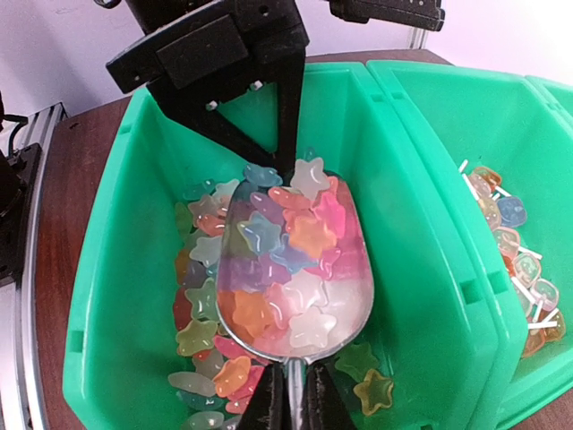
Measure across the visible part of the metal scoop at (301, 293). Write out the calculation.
True size ≈ 5.4 cm
Edge pixels: (218, 293), (372, 293)
Size in pixels = 372 - 218 = 154 px
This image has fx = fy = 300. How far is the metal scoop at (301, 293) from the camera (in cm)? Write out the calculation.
Depth = focal length * true size / size in pixels = 300 * 5.4 / 154 = 10.5 cm
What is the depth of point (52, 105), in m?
0.36
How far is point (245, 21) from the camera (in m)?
0.08
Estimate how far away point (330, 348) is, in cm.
8.9
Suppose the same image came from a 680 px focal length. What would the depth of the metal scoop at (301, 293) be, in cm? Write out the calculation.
Depth = focal length * true size / size in pixels = 680 * 5.4 / 154 = 23.8 cm
